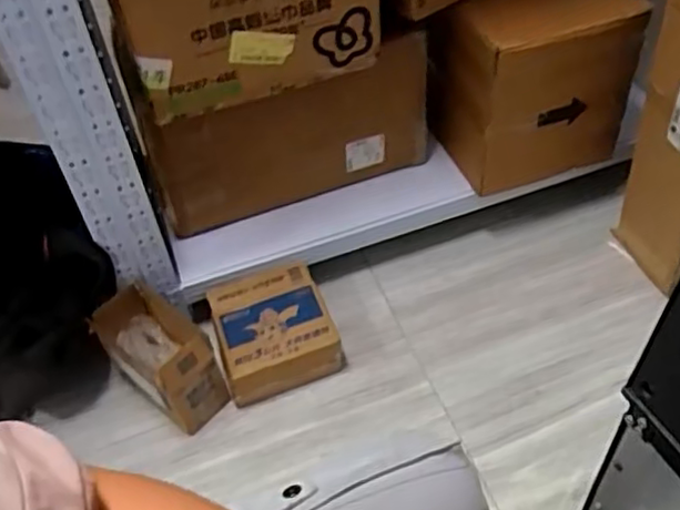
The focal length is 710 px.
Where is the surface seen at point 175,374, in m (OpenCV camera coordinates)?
(-0.262, 0.190, 1.186)

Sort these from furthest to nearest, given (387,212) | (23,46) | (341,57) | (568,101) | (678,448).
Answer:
(387,212) → (568,101) → (341,57) → (23,46) → (678,448)

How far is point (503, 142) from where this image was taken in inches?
53.04

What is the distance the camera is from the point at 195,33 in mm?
1058

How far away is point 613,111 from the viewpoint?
4.497 feet

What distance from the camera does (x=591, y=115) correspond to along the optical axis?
1.355m

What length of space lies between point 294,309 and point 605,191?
2.496 ft

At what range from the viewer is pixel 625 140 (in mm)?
1492

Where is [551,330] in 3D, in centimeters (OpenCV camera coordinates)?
(41.4, 14.8, 137.8)

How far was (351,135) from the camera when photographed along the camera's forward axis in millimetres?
1404

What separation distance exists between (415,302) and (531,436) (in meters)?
0.388

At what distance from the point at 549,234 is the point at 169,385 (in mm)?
866

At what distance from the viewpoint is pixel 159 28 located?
41.69 inches

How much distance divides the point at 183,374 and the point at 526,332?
64.3cm

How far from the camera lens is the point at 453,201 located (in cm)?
146.2

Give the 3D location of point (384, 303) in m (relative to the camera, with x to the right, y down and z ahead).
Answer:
(0.092, 0.097, 1.451)

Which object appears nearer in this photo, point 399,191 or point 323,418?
point 323,418

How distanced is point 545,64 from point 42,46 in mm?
810

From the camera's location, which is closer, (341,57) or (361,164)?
(341,57)

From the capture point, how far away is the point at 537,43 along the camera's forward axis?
120.7 centimetres

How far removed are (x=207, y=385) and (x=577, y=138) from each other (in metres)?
0.849

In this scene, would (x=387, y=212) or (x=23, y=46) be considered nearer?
(x=23, y=46)

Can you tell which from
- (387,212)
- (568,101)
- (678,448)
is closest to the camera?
(678,448)
